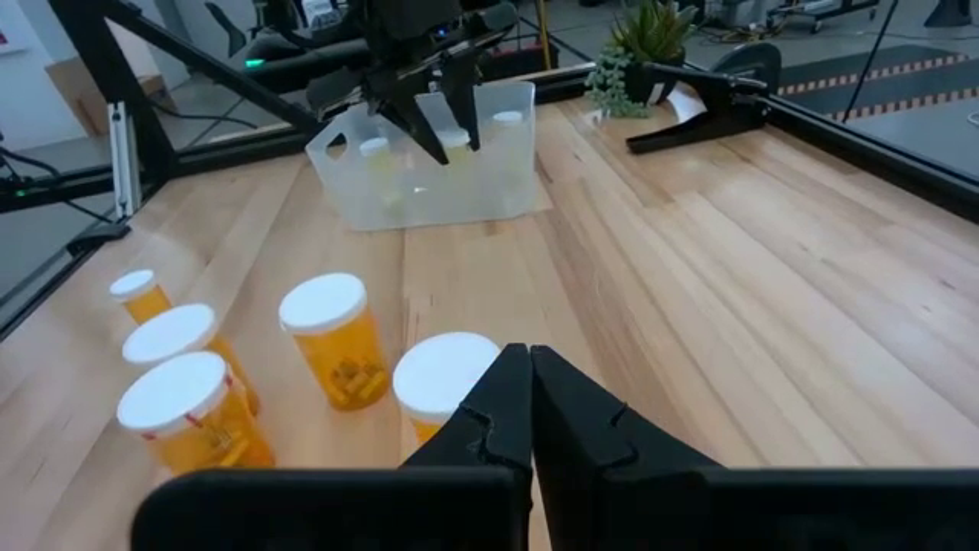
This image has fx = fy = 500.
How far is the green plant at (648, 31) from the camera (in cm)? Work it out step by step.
Real span ≈ 9.5 cm
Opposite edges: (612, 31), (695, 31)
Span in the image = 695 − 612 = 83 px
Depth = focal length × real span ÷ span in the image = 500 × 9.5 ÷ 83 = 57.2 cm
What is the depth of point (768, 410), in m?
0.24
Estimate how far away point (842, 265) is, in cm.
31.9
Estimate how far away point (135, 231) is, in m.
0.54
